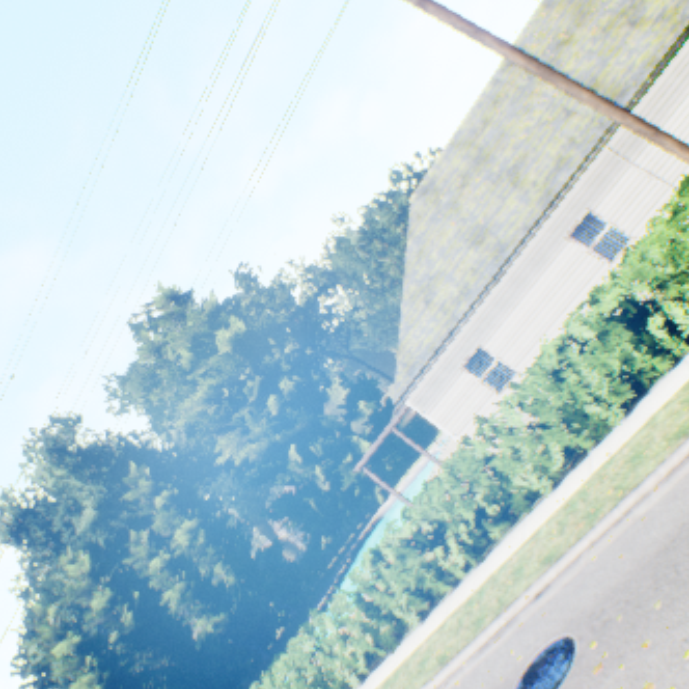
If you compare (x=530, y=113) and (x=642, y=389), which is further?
(x=530, y=113)

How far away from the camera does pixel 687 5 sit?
19.5 metres

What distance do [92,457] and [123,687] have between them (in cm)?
2412

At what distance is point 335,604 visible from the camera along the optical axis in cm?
1514

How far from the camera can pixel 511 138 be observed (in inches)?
926

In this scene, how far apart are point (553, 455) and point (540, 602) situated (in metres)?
3.56

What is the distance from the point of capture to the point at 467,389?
75.2 ft

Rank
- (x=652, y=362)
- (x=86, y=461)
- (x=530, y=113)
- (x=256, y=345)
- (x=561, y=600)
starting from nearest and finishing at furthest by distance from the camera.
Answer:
(x=561, y=600) < (x=652, y=362) < (x=530, y=113) < (x=256, y=345) < (x=86, y=461)

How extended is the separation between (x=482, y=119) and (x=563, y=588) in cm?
1928

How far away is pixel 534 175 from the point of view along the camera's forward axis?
21.9m

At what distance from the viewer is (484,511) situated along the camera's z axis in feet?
47.8

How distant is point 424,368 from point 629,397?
10640 millimetres

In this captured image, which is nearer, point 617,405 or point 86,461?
point 617,405

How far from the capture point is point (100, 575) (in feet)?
128

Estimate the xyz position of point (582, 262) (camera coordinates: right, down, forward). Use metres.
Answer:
(6.75, -2.34, 21.28)

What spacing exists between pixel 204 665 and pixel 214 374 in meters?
21.0

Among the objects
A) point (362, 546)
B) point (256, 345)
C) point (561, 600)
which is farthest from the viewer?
point (256, 345)

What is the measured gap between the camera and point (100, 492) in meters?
54.0

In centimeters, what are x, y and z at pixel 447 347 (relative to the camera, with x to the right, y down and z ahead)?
(316, 18, 2284)

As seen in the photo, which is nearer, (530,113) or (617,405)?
(617,405)

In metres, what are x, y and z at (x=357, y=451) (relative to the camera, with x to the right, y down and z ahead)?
(0.60, 7.88, 48.71)

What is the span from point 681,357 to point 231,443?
43.4 metres

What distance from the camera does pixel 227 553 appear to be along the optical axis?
47638 millimetres
